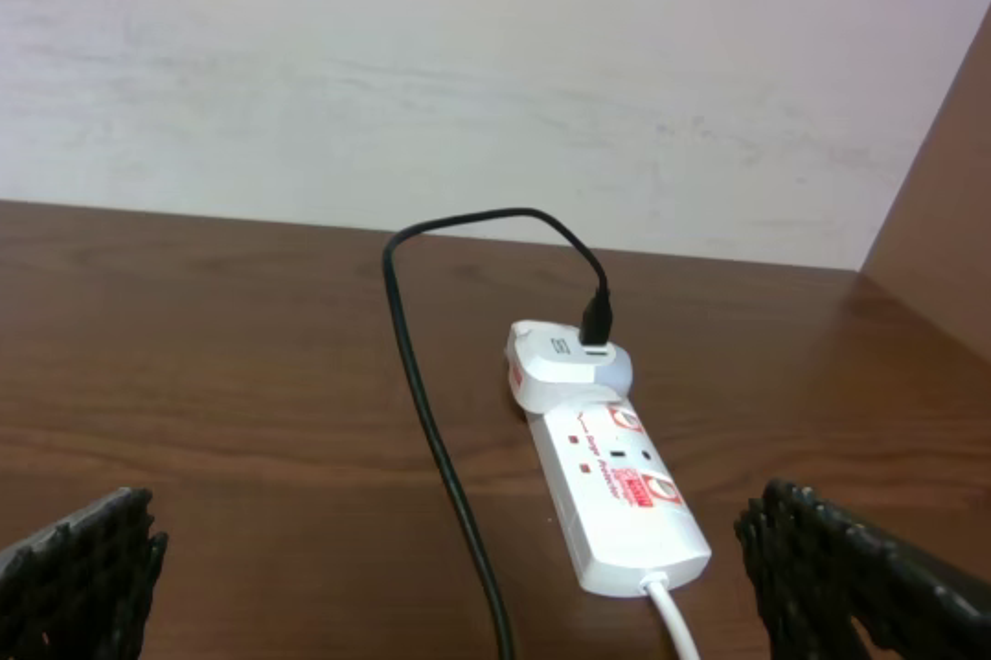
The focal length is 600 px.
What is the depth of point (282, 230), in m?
0.583
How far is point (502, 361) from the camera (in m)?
0.429
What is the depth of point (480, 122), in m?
0.571
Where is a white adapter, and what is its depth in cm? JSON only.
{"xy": [637, 543], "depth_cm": 27.6}
